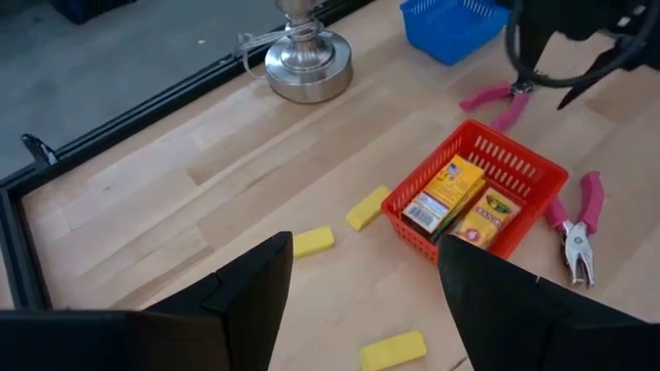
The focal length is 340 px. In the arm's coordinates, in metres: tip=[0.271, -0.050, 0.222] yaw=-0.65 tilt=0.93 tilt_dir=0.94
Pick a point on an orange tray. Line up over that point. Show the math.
Orange tray: at (523, 174)
Where the gripper would land: (353, 349)
Offset right in the image ≈ 0.187 m
Offset up in the image ≈ 0.162 m
Image right, in the arm's axes = (cos(yaw), sin(yaw)) = (cos(-0.65), sin(-0.65)) = (0.796, -0.605)
Image up, in the arm's axes = (-sin(yaw), cos(yaw)) = (0.605, 0.796)
Move = offset right × image right + offset up × image up = 0.187 × (0.796, -0.605) + 0.162 × (0.605, 0.796) = (0.247, 0.016) m
New position = tip + move = (0.271, -0.050) + (0.247, 0.016) = (0.518, -0.034) m
Distance to move = √(0.247² + 0.016²) = 0.248 m
Lined up to begin with (within 0.02 m)? 0.248 ≥ 0.02, so no
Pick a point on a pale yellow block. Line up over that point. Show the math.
Pale yellow block: at (315, 240)
Where the gripper would land: (353, 349)
Offset right in the image ≈ -0.038 m
Offset up in the image ≈ 0.106 m
Image right, in the arm's axes = (cos(yaw), sin(yaw)) = (cos(-0.65), sin(-0.65)) = (0.796, -0.605)
Image up, in the arm's axes = (-sin(yaw), cos(yaw)) = (0.605, 0.796)
Move = offset right × image right + offset up × image up = -0.038 × (0.796, -0.605) + 0.106 × (0.605, 0.796) = (0.034, 0.107) m
New position = tip + move = (0.271, -0.050) + (0.034, 0.107) = (0.305, 0.057) m
Distance to move = √(0.034² + 0.107²) = 0.112 m
Lined up to begin with (within 0.02 m)? 0.112 ≥ 0.02, so no
